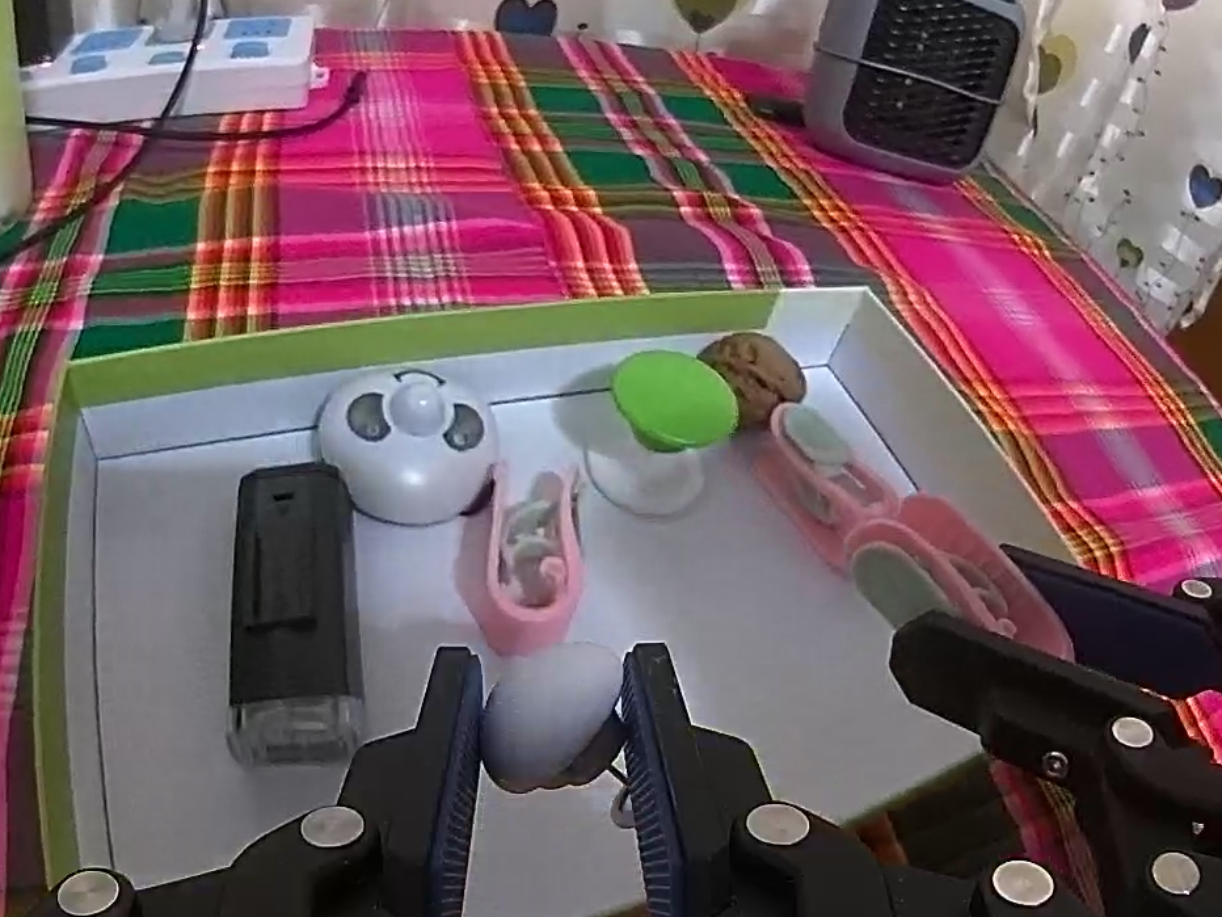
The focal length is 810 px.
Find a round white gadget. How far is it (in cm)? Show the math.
Location: (409, 446)
Opposite edges: (317, 448), (497, 448)
Apparent span = 497 - 317 = 180 px
True span ≈ 4.4 cm
Depth = focal length · true span / apparent span = 810 · 4.4 / 180 = 19.8 cm
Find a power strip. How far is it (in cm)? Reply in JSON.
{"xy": [255, 76], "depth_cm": 32.4}
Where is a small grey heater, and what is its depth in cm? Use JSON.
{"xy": [918, 59], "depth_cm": 35.4}
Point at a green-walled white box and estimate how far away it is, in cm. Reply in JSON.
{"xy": [66, 597], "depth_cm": 14.6}
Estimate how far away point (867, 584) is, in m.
0.14
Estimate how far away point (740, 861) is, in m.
0.07
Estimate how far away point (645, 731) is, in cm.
9.7
